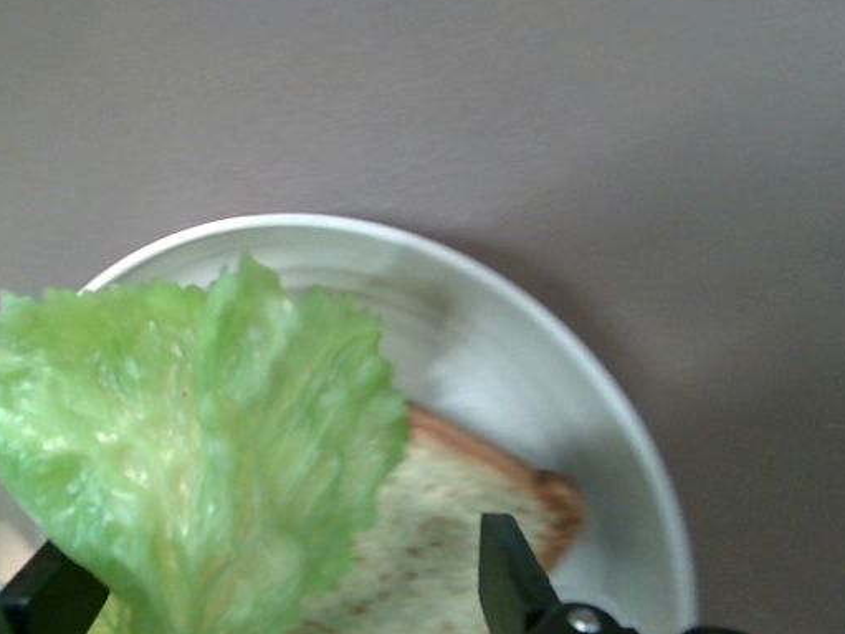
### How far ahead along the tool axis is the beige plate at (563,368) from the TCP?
about 0.3 inches

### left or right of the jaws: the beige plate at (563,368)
right

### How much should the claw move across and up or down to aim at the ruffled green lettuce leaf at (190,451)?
left: 0.7 inches; up: 1.4 inches

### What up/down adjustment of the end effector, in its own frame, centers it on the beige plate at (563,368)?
up: 1.6 inches

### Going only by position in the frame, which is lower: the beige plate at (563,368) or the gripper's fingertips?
the gripper's fingertips

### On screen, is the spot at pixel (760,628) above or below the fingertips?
below

